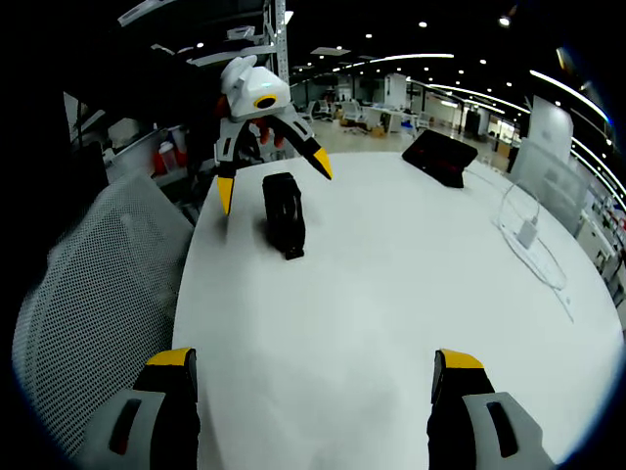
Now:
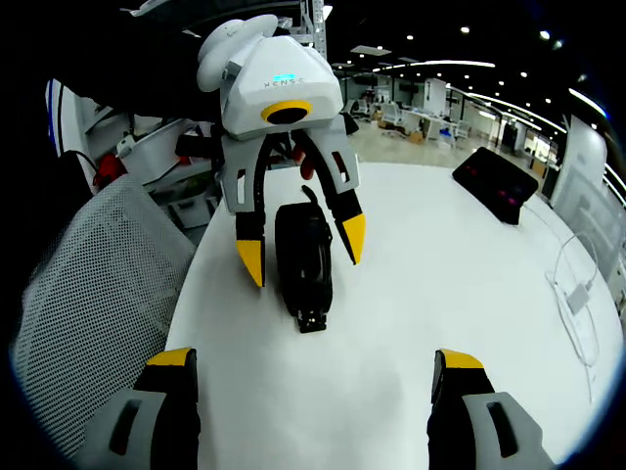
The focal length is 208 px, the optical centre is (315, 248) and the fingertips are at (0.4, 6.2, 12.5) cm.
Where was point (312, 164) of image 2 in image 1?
[282, 135]
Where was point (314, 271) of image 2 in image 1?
[292, 211]
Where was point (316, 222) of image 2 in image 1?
[290, 181]
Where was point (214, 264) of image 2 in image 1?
[208, 238]
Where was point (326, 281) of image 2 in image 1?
[300, 221]
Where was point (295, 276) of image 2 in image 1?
[278, 214]
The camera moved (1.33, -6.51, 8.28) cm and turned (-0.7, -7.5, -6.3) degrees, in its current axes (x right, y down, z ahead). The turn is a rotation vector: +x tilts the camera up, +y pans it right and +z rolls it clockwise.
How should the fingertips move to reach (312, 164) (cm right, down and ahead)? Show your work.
Match in image 1: (282, 135)
Lens distortion: too large to triangulate
Estimated depth: about 17.3 cm
Right of the camera: about -0.2 cm
Down from the camera: about -7.4 cm
Offset = (right, down, depth) - fingertips = (-0.2, -7.4, 17.3) - (0.4, 6.2, 12.5) = (-0.6, -13.6, 4.8) cm
Between the fingers? no
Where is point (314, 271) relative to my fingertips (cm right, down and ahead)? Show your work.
Match in image 1: (292, 211)
Lens distortion: small
Without the rotation = (292, 211) rotated by (0.7, 7.5, 6.3) degrees = (324, 208)
Shift in y = 208 - 271 = -63 px
Pixels from centre = 208 - 248 = -40 px
Depth = (focal length * move down - pixels from centre * move ahead) / shift = (208 * (-6.51) - (-40) * 8.28) / (-63) = (-1354.08 - (-331.2)) / (-63) = -1022.88 / (-63) = 16.2 cm
Right of the camera = (x - centre x) * depth / focal length = (314 - 315) * 16.2 / 208 = -0.1 cm
Down from the camera = (y - centre y) * depth / focal length = (271 - 248) * 16.2 / 208 = 1.8 cm
Offset = (right, down, depth) - fingertips = (-0.1, 1.8, 16.2) - (0.4, 6.2, 12.5) = (-0.5, -4.4, 3.7) cm
Between the fingers? no
